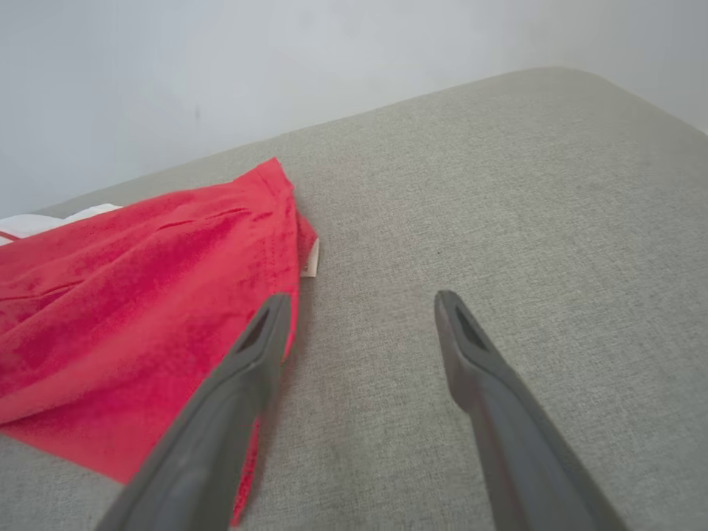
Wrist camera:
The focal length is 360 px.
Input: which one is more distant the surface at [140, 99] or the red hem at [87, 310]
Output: When the surface at [140, 99] and the red hem at [87, 310] are compared by camera distance, the farther is the surface at [140, 99].
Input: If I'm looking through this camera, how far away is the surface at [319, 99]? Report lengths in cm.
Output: From the lens, the surface at [319, 99] is about 54.8 centimeters away.
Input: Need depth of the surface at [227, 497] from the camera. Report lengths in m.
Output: The distance between the lens and the surface at [227, 497] is 0.068 meters.
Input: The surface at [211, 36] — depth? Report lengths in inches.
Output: The surface at [211, 36] appears at a camera distance of 19.1 inches.
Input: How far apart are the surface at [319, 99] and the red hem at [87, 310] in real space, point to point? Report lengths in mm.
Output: The distance from the surface at [319, 99] to the red hem at [87, 310] is 439 millimeters.
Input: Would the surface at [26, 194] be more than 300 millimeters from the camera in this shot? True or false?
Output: True.
